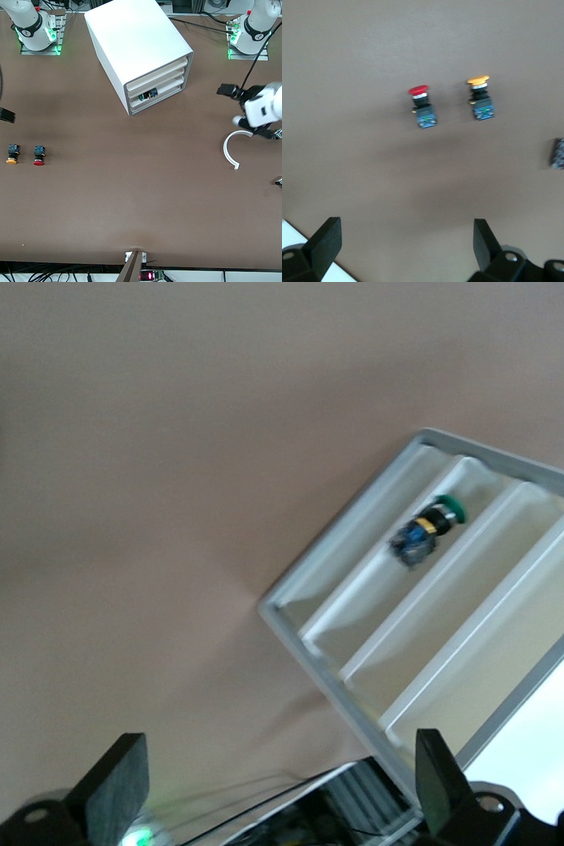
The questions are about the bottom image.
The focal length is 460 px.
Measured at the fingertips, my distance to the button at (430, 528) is 324 mm.
